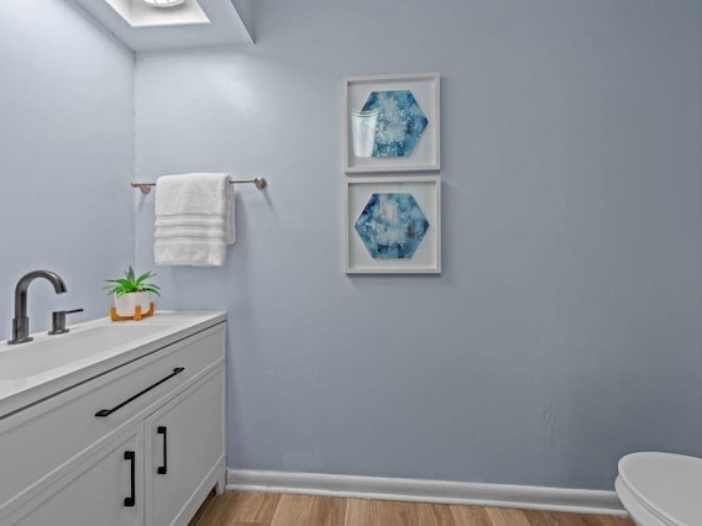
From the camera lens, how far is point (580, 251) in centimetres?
167

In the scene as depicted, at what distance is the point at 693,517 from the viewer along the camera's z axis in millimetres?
1162

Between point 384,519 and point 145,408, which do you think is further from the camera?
point 384,519

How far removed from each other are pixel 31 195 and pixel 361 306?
1250 mm

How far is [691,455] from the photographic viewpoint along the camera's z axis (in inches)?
64.6

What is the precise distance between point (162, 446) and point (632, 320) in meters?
1.79

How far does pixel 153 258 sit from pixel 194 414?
2.47ft

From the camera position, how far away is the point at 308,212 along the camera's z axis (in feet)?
5.90

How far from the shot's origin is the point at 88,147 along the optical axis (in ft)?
5.32

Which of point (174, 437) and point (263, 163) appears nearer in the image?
point (174, 437)

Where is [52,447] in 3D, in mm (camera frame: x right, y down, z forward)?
(-626, 388, 869)

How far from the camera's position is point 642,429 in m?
1.66

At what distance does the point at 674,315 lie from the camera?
5.39 ft

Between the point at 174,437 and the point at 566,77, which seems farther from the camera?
the point at 566,77

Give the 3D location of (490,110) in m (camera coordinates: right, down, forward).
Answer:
(0.57, -0.63, 1.71)

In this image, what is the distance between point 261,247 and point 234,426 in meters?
0.80

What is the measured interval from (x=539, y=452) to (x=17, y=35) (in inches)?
95.4

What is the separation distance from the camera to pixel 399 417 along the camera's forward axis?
1.76 m

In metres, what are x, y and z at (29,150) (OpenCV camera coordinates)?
(-1.06, -0.37, 1.37)

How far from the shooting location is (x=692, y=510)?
1.18 meters

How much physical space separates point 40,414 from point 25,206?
844mm
